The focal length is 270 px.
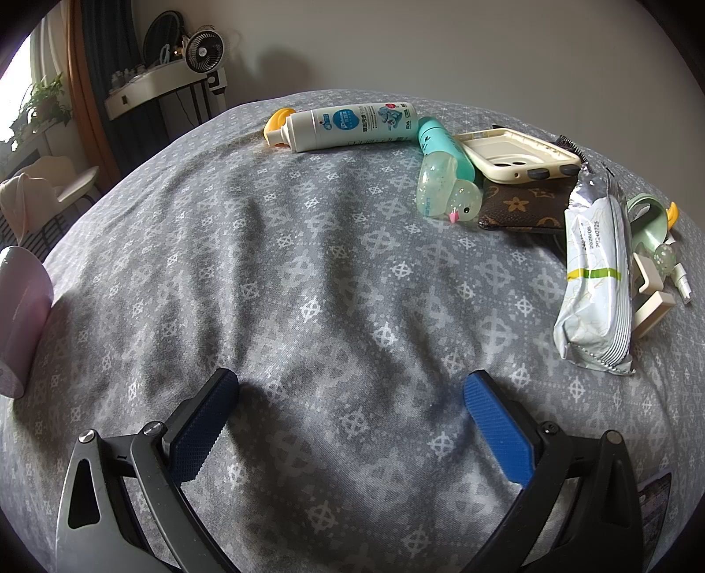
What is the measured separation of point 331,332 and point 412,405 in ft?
0.13

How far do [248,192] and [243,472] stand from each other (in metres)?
0.16

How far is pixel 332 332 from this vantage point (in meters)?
0.10

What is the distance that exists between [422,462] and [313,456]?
3.4cm

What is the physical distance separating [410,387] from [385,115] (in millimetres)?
214

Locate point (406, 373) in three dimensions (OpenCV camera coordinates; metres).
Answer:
(0.020, 0.028, 0.091)

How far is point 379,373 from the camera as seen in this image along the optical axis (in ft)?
0.30

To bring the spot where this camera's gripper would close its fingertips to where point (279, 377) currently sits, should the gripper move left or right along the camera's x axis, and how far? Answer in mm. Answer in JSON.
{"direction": "left", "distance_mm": 24}

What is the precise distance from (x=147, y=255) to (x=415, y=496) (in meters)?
0.19

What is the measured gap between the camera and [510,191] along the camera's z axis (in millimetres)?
126

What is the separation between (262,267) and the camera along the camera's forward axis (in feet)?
0.41

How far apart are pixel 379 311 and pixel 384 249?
0.123 feet

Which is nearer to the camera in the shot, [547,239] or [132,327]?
[132,327]

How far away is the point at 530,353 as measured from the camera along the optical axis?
0.09m

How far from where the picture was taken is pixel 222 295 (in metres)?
0.12

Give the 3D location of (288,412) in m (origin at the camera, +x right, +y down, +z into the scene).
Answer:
(-0.020, 0.040, 0.083)

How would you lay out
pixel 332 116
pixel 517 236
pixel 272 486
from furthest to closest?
pixel 332 116, pixel 517 236, pixel 272 486

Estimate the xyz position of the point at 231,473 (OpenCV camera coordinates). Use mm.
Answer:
(-38, 59, 68)

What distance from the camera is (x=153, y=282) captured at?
123 mm

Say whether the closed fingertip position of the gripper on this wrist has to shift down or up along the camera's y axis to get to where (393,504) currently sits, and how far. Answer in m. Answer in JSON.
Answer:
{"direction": "down", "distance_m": 0.029}

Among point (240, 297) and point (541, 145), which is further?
point (541, 145)

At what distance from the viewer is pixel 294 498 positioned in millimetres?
64

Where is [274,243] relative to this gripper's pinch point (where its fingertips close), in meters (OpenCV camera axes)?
(-0.038, -0.060, 0.004)

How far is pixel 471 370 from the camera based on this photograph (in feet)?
0.29

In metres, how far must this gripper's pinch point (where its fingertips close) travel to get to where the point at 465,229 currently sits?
0.10

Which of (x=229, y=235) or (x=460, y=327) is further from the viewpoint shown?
(x=229, y=235)

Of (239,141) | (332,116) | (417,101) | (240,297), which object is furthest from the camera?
(417,101)
